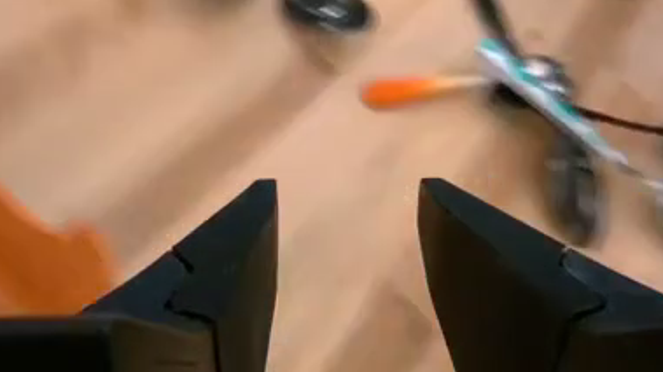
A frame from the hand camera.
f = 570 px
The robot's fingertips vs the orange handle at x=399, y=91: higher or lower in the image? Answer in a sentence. The robot's fingertips are lower in the image.
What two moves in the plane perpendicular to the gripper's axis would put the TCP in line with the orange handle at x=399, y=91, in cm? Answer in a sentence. The in-plane displacement from the gripper axis to the orange handle at x=399, y=91 amounts to 5.2 cm to the right and 5.5 cm down.
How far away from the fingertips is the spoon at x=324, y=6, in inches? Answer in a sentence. The Euclidean distance from the gripper fingertips to the spoon at x=324, y=6 is 9.9 in.
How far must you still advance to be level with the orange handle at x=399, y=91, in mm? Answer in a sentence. The forward offset of the orange handle at x=399, y=91 from the gripper's fingertips along the gripper's axis is 236 mm.
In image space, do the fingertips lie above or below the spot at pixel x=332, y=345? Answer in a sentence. In the image, the fingertips are above the spot at pixel x=332, y=345.
